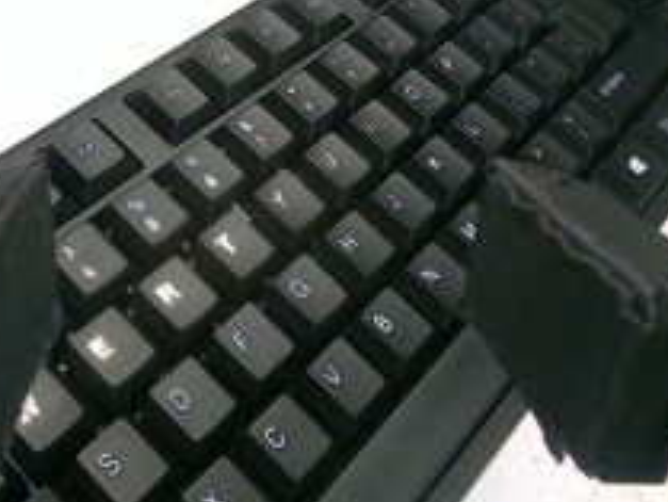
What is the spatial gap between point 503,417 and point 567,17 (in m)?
0.14

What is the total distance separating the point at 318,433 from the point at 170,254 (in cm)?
5.1

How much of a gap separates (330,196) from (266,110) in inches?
1.22

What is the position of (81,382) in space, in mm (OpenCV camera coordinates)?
(-51, 26, 133)

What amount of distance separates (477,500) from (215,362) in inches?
2.81

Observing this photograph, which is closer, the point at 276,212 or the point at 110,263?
the point at 110,263

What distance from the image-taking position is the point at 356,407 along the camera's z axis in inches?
5.84

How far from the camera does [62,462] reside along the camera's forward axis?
0.410ft

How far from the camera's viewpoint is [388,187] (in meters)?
0.18

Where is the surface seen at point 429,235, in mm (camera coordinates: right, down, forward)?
(23, -4, 183)

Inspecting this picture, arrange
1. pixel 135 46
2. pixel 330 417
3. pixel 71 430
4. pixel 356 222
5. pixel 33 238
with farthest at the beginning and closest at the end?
pixel 135 46
pixel 356 222
pixel 330 417
pixel 71 430
pixel 33 238

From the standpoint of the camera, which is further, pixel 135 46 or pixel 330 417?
pixel 135 46

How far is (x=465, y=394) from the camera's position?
0.16 m

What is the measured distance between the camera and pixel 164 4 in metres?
0.22

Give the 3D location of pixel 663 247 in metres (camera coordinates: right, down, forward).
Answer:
(0.039, 0.000, 0.091)

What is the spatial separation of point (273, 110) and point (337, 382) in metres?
0.08

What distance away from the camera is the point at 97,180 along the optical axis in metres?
0.15

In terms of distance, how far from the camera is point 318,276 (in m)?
0.16

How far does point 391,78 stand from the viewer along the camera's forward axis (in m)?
0.21

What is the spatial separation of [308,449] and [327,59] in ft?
0.36

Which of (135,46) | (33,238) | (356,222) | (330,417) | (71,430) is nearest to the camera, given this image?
(33,238)

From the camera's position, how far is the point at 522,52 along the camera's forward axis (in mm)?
229

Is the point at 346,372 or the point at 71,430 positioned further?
the point at 346,372
